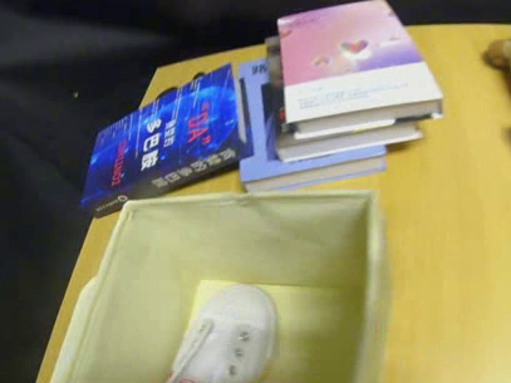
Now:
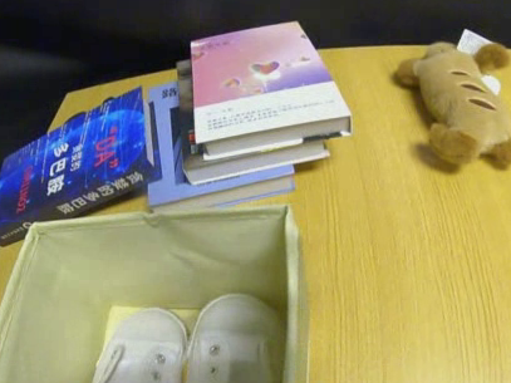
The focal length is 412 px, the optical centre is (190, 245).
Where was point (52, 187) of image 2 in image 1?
[146, 162]
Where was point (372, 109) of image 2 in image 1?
[463, 91]
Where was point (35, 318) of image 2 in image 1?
[127, 292]
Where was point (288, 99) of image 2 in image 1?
[377, 80]
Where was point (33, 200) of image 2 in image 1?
[127, 174]
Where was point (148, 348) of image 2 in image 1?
[234, 324]
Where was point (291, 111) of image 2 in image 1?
[381, 92]
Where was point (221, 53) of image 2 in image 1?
[309, 30]
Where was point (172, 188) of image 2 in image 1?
[264, 165]
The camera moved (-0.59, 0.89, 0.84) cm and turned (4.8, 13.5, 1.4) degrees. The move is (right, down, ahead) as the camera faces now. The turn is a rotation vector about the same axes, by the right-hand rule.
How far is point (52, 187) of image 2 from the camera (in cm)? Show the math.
Same point in image 1: (146, 162)
Lens distortion: too large to triangulate
Depth: about 48.7 cm
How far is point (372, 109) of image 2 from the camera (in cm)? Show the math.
Same point in image 1: (463, 91)
Lens distortion: too large to triangulate
Depth: about 48.1 cm
